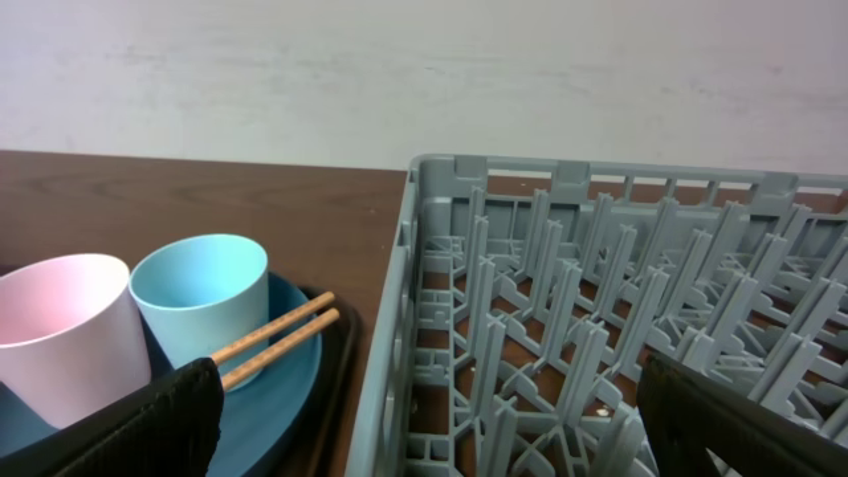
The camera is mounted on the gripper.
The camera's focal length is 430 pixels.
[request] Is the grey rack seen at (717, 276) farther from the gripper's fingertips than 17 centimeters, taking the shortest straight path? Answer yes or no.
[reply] yes
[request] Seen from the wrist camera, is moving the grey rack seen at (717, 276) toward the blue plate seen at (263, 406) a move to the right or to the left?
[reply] left
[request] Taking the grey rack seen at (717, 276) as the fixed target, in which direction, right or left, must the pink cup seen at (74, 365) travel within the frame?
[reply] right
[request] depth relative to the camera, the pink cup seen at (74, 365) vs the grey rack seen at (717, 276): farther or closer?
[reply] closer
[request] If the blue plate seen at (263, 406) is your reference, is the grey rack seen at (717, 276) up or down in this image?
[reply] up
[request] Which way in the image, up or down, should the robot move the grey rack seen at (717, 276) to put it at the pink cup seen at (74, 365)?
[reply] down
